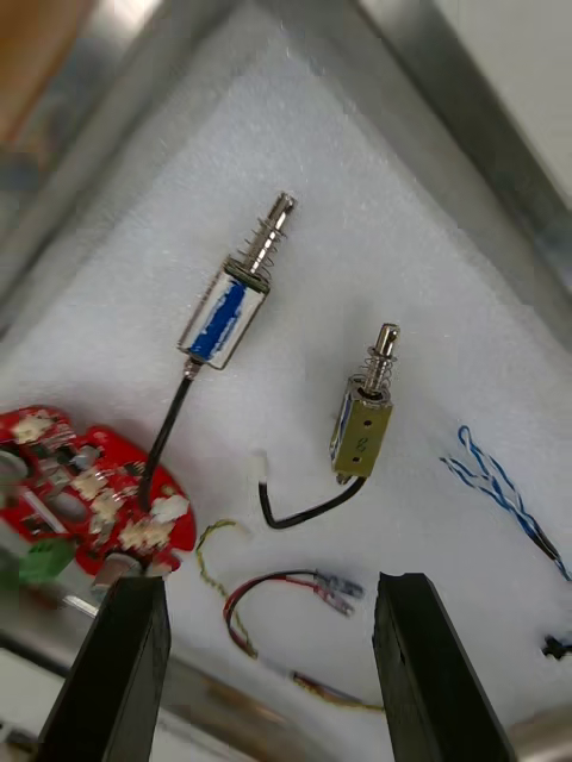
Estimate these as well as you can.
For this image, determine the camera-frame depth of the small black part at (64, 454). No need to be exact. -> 16 centimeters
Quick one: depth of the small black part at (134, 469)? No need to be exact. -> 16 centimeters
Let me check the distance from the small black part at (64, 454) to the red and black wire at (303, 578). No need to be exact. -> 12 centimeters
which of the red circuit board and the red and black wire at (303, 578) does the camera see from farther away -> the red and black wire
